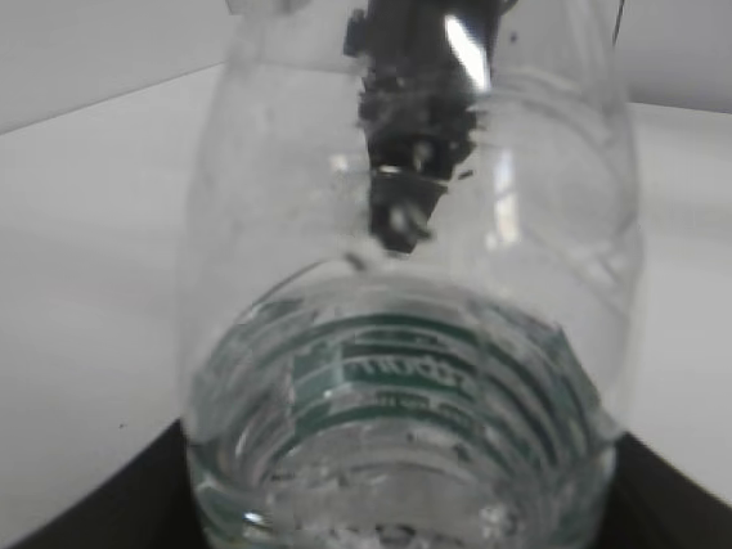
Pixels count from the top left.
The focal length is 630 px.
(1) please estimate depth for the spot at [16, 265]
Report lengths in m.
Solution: 0.298 m or so.
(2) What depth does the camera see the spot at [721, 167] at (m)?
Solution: Roughly 0.447 m from the viewpoint.
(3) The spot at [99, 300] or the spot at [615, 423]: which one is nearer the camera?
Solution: That would be the spot at [615, 423].
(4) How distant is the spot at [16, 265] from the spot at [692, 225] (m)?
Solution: About 0.356 m.
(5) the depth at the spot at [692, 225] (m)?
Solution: Estimated at 0.362 m.
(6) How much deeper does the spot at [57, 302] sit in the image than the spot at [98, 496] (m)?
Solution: I'd say 0.190 m.
